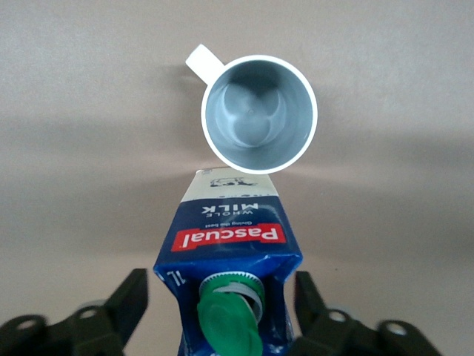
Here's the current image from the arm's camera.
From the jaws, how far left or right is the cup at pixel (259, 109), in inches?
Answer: Maybe 1.2 inches to the right.
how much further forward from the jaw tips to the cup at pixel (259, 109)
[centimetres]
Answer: 13.5 centimetres forward.
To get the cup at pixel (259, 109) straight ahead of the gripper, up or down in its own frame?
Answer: You'd move up.
